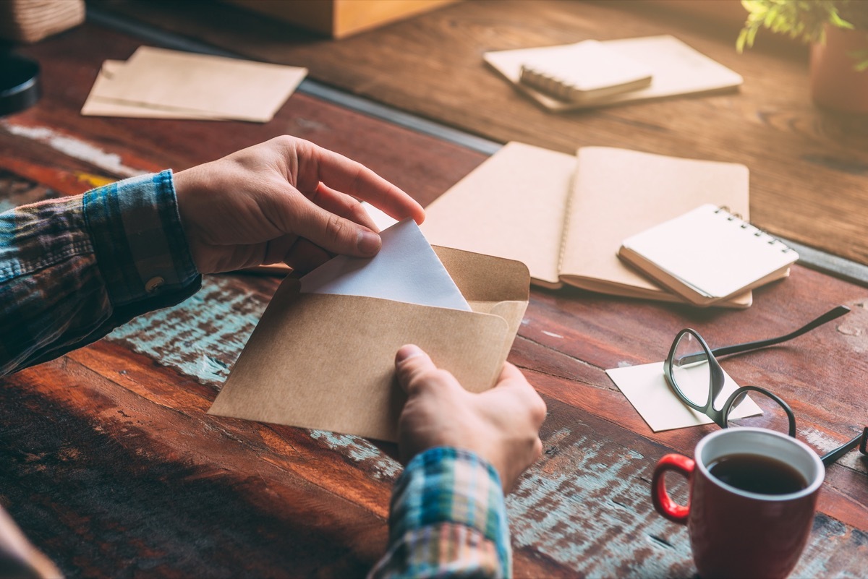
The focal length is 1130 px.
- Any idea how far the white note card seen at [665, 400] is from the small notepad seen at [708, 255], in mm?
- 149 mm
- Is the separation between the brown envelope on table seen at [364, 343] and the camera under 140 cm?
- Yes
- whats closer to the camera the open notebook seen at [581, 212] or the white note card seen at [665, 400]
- The white note card
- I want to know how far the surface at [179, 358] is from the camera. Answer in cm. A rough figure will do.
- 75 cm
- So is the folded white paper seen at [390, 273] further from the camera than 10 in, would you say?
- Yes
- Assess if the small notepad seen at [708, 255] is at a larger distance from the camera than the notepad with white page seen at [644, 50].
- No
